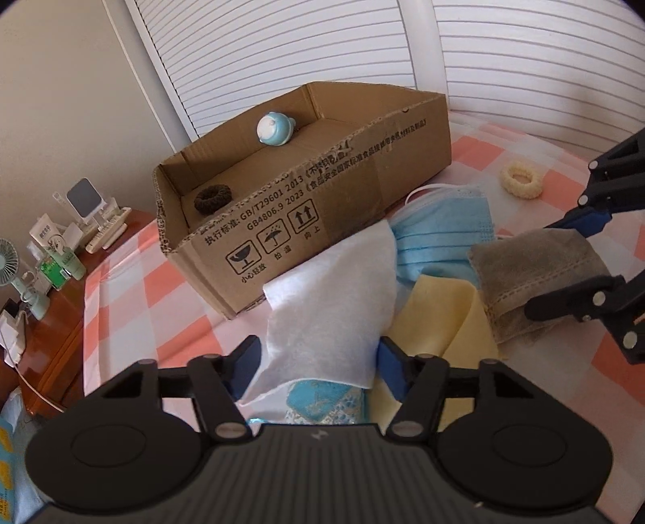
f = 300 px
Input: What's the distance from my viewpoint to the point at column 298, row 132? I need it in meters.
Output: approx. 0.404m
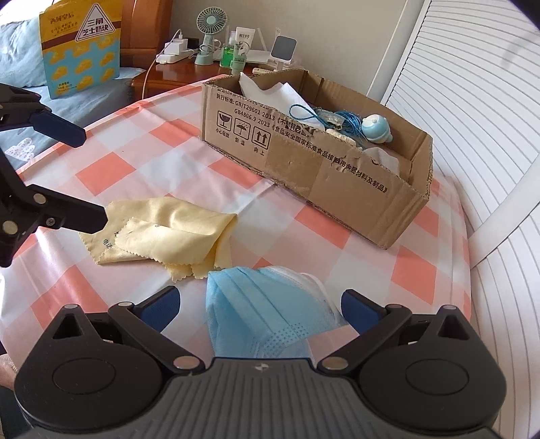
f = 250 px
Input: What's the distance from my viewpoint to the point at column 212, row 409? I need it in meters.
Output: approx. 0.041m
